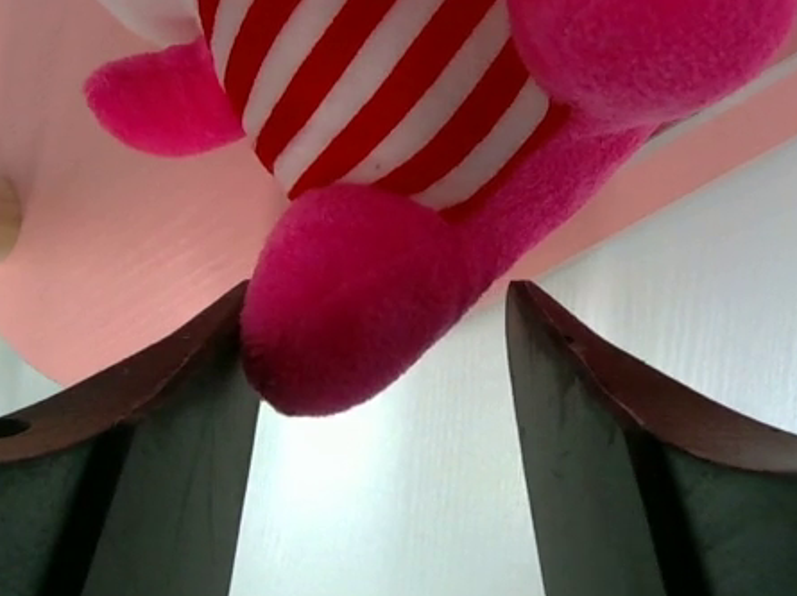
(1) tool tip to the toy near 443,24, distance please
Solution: 6.2 cm
